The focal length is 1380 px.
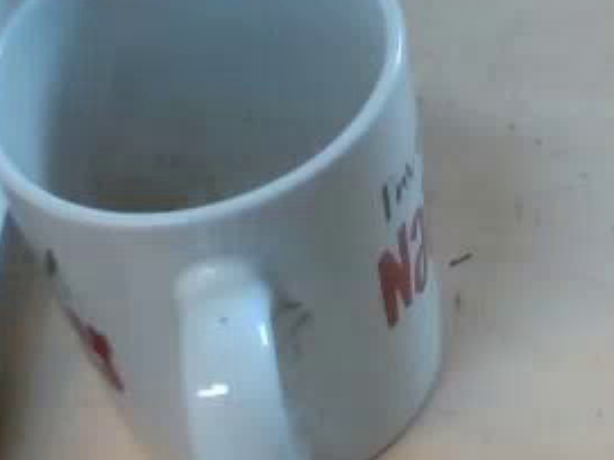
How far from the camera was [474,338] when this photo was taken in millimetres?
326

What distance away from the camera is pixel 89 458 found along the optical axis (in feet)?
1.047

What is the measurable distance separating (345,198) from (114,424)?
107mm

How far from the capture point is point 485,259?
341mm

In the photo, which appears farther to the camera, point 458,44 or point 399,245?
point 458,44

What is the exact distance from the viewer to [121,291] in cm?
25.0

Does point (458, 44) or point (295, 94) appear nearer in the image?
point (295, 94)

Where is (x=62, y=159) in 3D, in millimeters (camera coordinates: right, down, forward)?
(-50, -14, 283)

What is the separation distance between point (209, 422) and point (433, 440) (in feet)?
0.310

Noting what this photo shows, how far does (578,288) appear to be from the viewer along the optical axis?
1.086 ft

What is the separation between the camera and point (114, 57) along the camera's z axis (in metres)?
0.292

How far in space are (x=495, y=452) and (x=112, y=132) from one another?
0.357 ft

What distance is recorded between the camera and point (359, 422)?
0.294 metres

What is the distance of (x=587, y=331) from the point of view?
0.322 meters

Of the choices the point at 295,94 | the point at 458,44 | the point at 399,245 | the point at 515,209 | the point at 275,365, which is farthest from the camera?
the point at 458,44

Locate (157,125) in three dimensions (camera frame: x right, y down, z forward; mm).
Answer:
(-33, -23, 306)

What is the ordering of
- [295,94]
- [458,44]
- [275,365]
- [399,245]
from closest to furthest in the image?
[275,365]
[399,245]
[295,94]
[458,44]

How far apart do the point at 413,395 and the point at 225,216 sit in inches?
3.52

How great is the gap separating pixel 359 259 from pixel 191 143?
2.68 inches

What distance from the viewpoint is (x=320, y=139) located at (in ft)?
0.979

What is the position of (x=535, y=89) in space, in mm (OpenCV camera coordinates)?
(61, -37, 377)

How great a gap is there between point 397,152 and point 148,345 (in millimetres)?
59

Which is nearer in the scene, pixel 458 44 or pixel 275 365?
pixel 275 365
